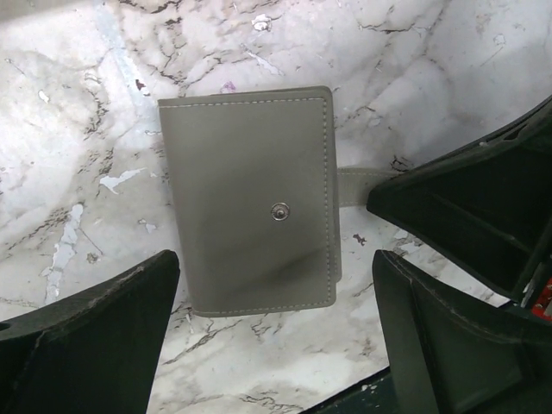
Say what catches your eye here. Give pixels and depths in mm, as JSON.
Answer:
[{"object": "narrow strap", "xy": [353, 185], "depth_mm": 201}, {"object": "small metal snap stud", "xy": [278, 210], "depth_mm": 173}]

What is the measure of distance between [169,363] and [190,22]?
173 millimetres

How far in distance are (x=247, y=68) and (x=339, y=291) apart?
131mm

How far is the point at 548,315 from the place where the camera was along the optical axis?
5.18 inches

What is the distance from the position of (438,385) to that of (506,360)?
31 mm

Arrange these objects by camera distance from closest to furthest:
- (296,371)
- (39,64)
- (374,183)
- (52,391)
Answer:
(52,391) → (39,64) → (374,183) → (296,371)

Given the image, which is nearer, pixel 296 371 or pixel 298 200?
pixel 298 200

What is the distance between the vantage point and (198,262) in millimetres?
178

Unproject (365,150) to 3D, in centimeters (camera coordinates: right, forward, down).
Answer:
(4.8, 19.7, -3.0)

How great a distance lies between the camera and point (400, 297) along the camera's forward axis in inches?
4.41

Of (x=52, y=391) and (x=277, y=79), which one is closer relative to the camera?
(x=52, y=391)

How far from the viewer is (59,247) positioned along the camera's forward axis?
180 mm

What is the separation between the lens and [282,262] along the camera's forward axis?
180 millimetres

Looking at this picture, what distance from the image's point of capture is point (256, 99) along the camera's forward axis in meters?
0.159

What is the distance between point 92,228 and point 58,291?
36mm

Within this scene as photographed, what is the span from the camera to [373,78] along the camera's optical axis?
0.188 metres

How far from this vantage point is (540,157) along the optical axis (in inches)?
4.98

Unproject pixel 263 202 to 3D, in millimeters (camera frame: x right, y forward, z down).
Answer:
(-5, 172, -2)
